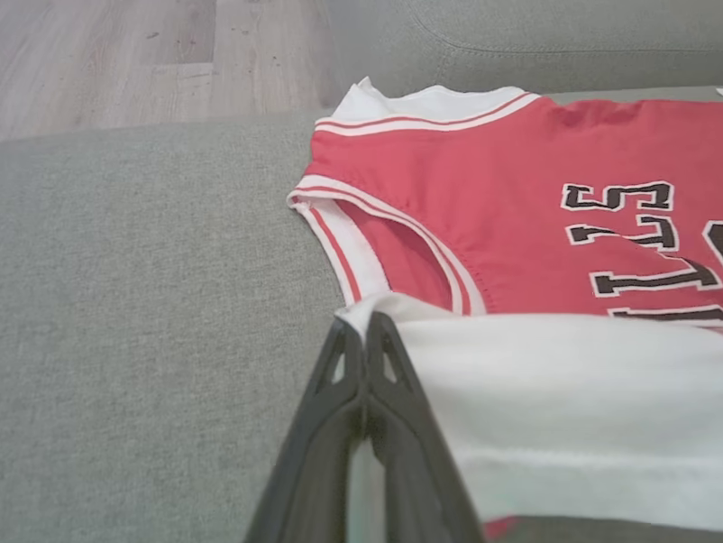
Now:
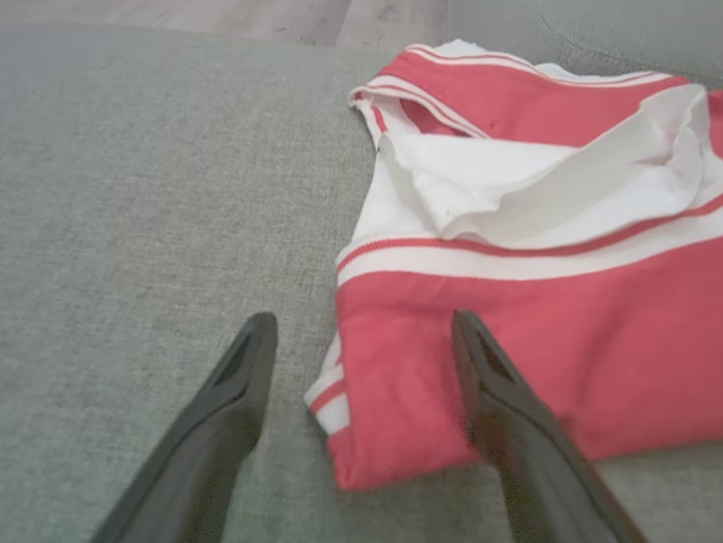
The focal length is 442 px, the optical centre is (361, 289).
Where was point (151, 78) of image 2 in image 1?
[105, 217]
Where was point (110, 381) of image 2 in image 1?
[208, 519]
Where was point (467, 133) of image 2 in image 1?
[393, 220]
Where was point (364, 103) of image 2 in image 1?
[303, 206]
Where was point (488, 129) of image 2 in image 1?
[406, 209]
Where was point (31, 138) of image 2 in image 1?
[33, 318]
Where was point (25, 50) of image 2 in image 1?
out of view
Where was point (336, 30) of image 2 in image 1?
[212, 23]
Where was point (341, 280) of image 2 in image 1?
hidden
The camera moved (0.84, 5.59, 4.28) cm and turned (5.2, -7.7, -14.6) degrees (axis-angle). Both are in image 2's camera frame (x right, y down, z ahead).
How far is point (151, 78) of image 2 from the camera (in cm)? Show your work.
Match in image 1: (105, 217)
Lens distortion: small
Corrected for the turn = (105, 217) rotated by (-5.2, 7.7, 14.6) degrees = (201, 210)
Shift in y = 210 − 78 = 132 px
Pixels from centre = 210 − 289 = -79 px
Depth = (focal length × move down − pixels from centre × move ahead) / shift = (442 × 5.59 − (-79) × 4.28) / 132 = (2470.78 − (-338.12)) / 132 = 2808.9 / 132 = 21.3 cm
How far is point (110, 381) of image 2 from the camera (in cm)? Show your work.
Match in image 1: (208, 519)
Lens distortion: small
Corrected for the turn = (208, 519) rotated by (-5.2, 7.7, 14.6) degrees = (208, 520)
Shift in y = 520 − 381 = 139 px
Pixels from centre = 520 − 289 = 231 px
Depth = (focal length × move down − pixels from centre × move ahead) / shift = (442 × 5.59 − 231 × 4.28) / 139 = (2470.78 − 988.68) / 139 = 1482.1 / 139 = 10.7 cm
